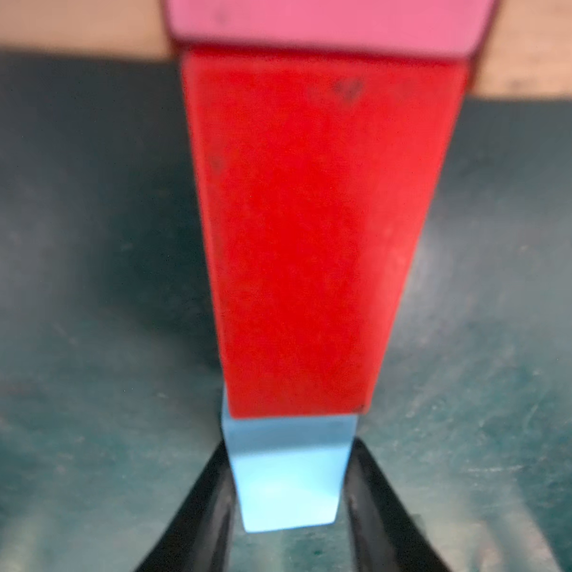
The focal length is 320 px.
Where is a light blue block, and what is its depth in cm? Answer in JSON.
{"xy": [288, 454], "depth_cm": 7.6}
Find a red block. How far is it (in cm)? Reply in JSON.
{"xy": [288, 280], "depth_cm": 4.7}
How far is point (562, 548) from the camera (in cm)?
18.2
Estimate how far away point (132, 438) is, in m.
0.085
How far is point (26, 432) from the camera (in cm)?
8.0
